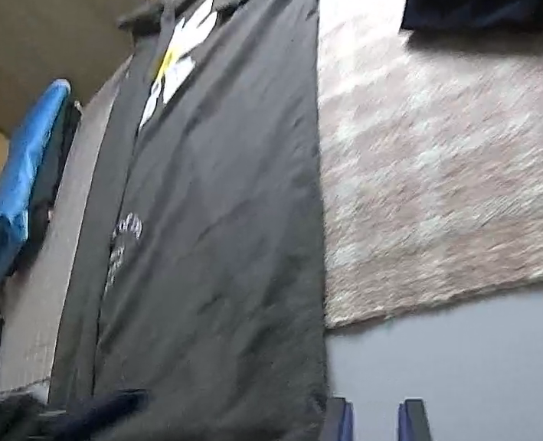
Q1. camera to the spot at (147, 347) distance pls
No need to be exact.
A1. 33 centimetres

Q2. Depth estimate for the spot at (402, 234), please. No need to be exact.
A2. 21 centimetres

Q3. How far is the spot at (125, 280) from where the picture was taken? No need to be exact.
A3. 39 centimetres

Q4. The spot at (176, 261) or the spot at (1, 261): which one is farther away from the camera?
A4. the spot at (1, 261)

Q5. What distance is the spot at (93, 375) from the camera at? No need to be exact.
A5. 38 centimetres

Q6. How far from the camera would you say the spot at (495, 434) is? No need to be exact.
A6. 14 centimetres

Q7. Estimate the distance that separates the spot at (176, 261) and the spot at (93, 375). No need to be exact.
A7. 14 centimetres

